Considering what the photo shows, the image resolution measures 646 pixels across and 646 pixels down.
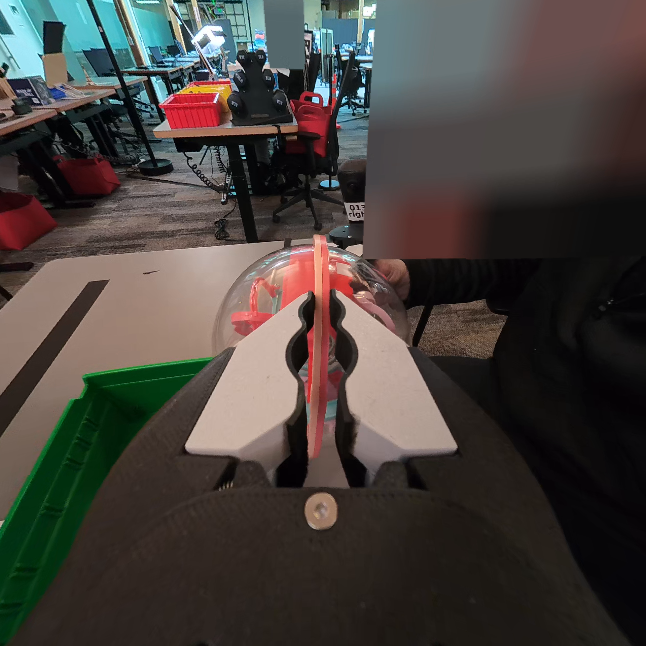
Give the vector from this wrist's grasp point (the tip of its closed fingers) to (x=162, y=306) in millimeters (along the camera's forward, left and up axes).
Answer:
(434, 347, 20)

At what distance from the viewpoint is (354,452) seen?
73 millimetres

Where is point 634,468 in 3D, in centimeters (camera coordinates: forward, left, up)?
(22.3, -25.6, -12.0)

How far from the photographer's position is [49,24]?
218.4 centimetres

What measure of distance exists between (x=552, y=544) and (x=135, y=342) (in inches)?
24.15

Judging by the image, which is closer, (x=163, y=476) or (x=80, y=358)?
(x=163, y=476)

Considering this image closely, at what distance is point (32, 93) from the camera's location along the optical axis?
219.0 centimetres

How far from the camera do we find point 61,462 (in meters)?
0.297

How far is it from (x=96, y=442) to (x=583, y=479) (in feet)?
1.784

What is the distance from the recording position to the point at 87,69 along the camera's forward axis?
4579mm

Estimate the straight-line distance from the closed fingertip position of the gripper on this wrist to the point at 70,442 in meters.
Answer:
0.365

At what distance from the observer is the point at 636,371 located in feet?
0.736

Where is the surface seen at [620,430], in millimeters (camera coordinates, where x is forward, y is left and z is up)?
(233, -256, -92)

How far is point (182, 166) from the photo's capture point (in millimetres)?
3390

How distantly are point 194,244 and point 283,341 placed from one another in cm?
231.7

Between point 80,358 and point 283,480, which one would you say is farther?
point 80,358

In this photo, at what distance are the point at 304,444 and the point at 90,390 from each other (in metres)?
0.404

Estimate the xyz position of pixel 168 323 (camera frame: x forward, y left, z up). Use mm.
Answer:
(550, 313, 0)

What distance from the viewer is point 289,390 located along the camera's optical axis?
0.078m

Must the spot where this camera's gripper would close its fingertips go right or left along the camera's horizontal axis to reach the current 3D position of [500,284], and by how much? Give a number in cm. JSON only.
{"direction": "right", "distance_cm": 28.0}

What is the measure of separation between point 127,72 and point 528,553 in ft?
22.589

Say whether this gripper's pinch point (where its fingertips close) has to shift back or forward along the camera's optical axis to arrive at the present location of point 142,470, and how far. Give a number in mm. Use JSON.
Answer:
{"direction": "back", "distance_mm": 92}

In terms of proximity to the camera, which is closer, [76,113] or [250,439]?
[250,439]

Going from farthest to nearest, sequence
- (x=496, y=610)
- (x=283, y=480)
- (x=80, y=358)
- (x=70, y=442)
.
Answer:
1. (x=80, y=358)
2. (x=70, y=442)
3. (x=283, y=480)
4. (x=496, y=610)

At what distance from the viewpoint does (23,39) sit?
4911 millimetres

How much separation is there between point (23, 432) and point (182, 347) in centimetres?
23.8

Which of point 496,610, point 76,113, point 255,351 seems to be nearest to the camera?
point 496,610
